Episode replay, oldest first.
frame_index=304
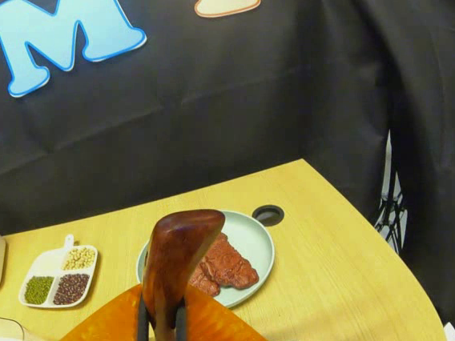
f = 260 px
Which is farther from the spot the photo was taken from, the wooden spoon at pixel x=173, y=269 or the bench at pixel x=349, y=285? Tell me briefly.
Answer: Farther: the bench
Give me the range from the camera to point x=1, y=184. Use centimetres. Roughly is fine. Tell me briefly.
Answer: About 45cm from the camera.
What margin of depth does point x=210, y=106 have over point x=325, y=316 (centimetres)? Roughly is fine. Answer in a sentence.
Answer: Point x=210, y=106 is farther by 30cm.
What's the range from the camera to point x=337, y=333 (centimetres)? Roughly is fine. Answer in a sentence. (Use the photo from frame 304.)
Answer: That's 22cm.
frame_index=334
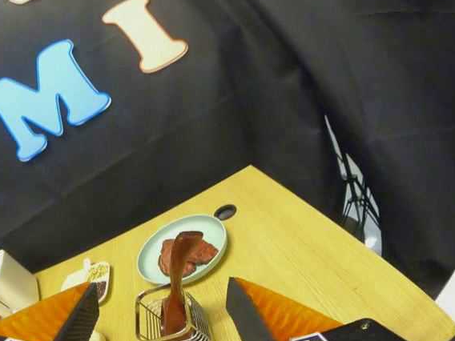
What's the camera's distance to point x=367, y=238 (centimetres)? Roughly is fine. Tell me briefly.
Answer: 88cm.
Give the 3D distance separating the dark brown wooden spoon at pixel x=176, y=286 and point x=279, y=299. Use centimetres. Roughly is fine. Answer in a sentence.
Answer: The distance is about 19cm.
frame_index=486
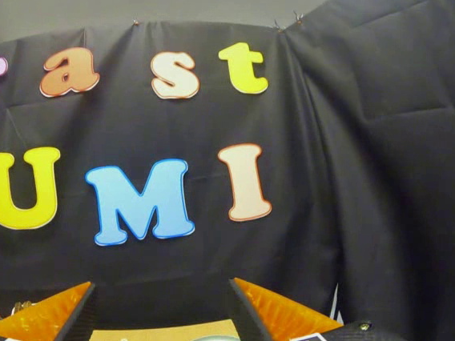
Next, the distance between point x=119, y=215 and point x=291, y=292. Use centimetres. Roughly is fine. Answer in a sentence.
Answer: My estimate is 72cm.
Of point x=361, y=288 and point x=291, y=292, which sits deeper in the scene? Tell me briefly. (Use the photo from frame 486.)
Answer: Looks like point x=291, y=292.
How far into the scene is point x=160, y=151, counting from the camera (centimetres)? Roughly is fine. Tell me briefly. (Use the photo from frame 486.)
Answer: Roughly 81cm.
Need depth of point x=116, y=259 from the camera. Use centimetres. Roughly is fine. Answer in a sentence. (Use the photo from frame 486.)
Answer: The camera is 72cm from point x=116, y=259.
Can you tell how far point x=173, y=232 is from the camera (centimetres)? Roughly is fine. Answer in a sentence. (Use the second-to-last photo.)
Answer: The camera is 56cm from point x=173, y=232.
